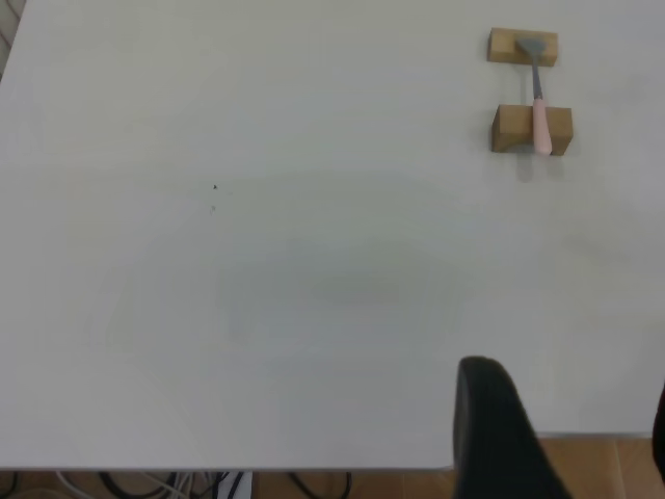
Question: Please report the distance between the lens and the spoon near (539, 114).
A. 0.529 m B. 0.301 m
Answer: A. 0.529 m

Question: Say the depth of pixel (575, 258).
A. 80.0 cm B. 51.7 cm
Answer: B. 51.7 cm

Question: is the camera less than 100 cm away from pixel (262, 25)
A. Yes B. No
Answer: A. Yes

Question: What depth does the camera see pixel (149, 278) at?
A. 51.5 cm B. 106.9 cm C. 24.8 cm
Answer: A. 51.5 cm

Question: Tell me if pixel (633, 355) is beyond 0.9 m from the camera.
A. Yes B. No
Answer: B. No

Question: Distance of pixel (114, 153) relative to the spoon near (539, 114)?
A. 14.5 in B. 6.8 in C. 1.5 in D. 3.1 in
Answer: A. 14.5 in

